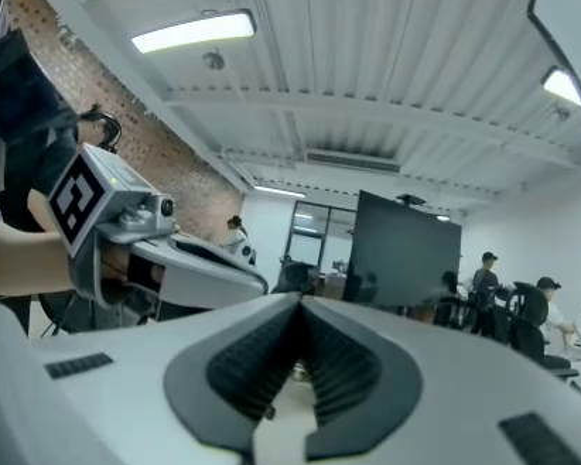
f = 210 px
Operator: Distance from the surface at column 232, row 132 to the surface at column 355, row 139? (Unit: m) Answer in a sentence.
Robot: The actual distance between the surface at column 355, row 139 and the surface at column 232, row 132 is close to 2.05 m.
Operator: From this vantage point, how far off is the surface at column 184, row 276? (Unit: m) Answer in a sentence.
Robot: In camera coordinates, the surface at column 184, row 276 has a depth of 0.14 m.
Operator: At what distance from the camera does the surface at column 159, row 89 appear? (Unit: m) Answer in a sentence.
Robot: The surface at column 159, row 89 is at a depth of 2.24 m.
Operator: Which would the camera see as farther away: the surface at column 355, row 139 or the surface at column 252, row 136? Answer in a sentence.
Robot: Between the surface at column 355, row 139 and the surface at column 252, row 136, the more distant from the lens is the surface at column 252, row 136.
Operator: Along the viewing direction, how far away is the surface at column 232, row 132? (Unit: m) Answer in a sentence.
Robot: As far as I can tell, the surface at column 232, row 132 is 3.30 m from the camera.
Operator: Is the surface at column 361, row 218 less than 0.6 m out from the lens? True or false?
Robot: false
